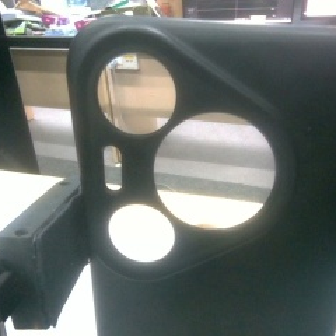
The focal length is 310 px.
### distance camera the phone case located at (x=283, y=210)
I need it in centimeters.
around 7.4 centimeters

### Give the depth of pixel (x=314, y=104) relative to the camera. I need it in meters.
around 0.066 meters

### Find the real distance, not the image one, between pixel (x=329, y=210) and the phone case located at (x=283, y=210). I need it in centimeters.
around 1.3 centimeters

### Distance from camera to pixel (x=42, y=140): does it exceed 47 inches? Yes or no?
yes

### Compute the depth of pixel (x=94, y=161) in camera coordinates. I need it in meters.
around 0.076 meters

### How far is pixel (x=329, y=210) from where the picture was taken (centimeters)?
around 7.5 centimeters

